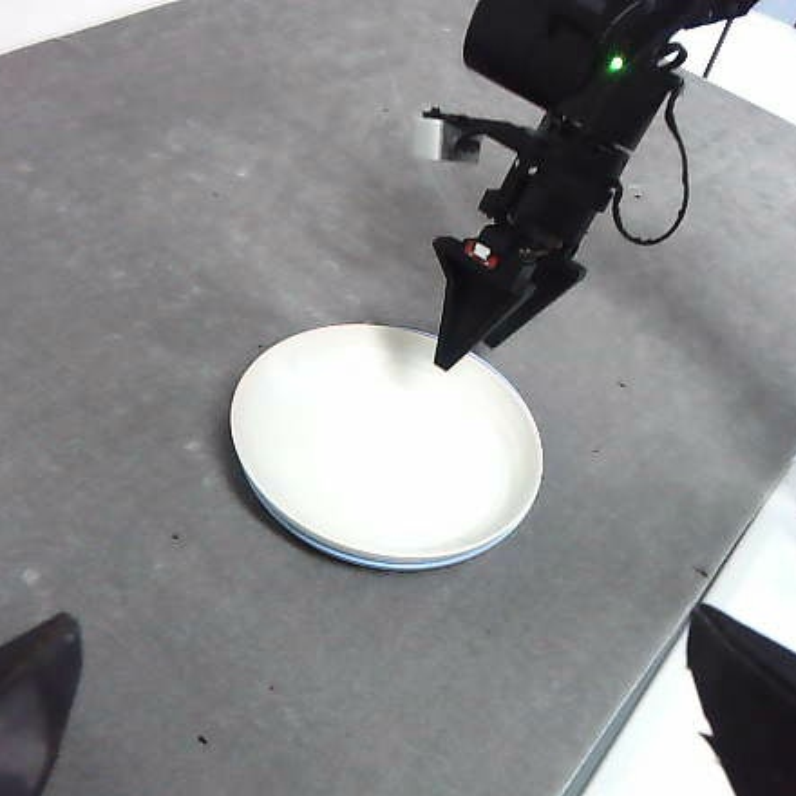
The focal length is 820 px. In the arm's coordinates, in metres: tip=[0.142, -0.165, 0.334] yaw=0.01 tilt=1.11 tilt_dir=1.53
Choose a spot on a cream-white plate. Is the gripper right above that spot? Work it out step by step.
Cream-white plate: pixel (384, 444)
Spot straight below the gripper: below the image
Error right in the image ≈ 0.024 m
Error up in the image ≈ 0.304 m
Image right, in the arm's axes = (cos(yaw), sin(yaw)) = (cos(0.01), sin(0.01)) = (1.000, 0.010)
Image up, in the arm's axes = (-sin(yaw), cos(yaw)) = (-0.010, 1.000)
Move = error right × image right + error up × image up = 0.024 × (1.000, 0.010) + 0.304 × (-0.010, 1.000) = (0.021, 0.304) m
Target = tip + move = (0.142, -0.165) + (0.021, 0.304) = (0.163, 0.139) m
Distance to move = √(0.021² + 0.304²) = 0.305 m
Lined up (within 0.02 m)? 0.305 ≥ 0.02, so no
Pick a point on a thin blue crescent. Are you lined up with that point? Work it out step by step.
Thin blue crescent: pixel (341, 549)
Spot straight below the gripper: below the image
Error right in the image ≈ -0.002 m
Error up in the image ≈ 0.218 m
Image right, in the arm's axes = (cos(yaw), sin(yaw)) = (cos(0.01), sin(0.01)) = (1.000, 0.010)
Image up, in the arm's axes = (-sin(yaw), cos(yaw)) = (-0.010, 1.000)
Move = error right × image right + error up × image up = -0.002 × (1.000, 0.010) + 0.218 × (-0.010, 1.000) = (-0.004, 0.218) m
Target = tip + move = (0.142, -0.165) + (-0.004, 0.218) = (0.138, 0.053) m
Distance to move = √((-0.004)² + 0.218²) = 0.218 m
Lined up (within 0.02 m)? 0.218 ≥ 0.02, so no
